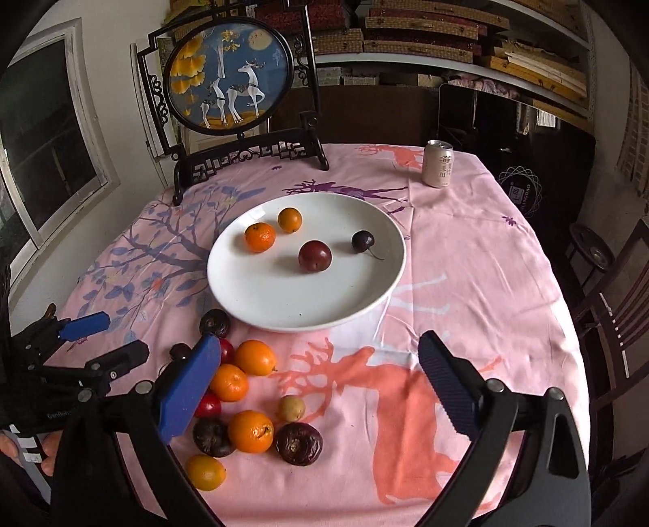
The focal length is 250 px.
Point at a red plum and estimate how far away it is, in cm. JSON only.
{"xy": [314, 255], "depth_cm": 29.4}
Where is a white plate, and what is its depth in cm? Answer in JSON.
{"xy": [283, 307], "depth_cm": 28.0}
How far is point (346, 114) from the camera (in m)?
1.052
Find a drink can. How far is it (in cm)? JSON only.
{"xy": [438, 163], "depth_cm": 42.2}
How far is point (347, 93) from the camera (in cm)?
98.4
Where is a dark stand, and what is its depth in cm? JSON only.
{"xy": [231, 73], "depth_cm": 41.1}
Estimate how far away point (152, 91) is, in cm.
37.6
